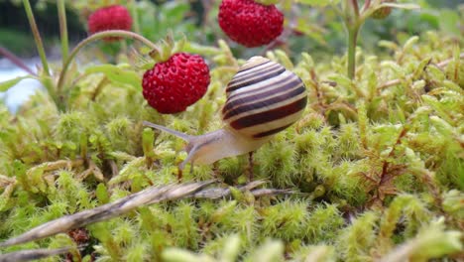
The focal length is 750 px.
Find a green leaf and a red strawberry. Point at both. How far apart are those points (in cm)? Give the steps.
Green leaf: pixel (116, 74), depth: about 19.0 cm
Red strawberry: pixel (175, 82), depth: about 17.9 cm
Gap across the image: about 1.6 cm
Depth gap = 19.0 - 17.9 = 1.1 cm
Distance = sqrt(gap across the image^2 + depth gap^2) = sqrt(1.6^2 + 1.1^2) = 1.9 cm
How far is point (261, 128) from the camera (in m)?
0.153
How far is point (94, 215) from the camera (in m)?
0.148
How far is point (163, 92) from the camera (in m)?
0.179
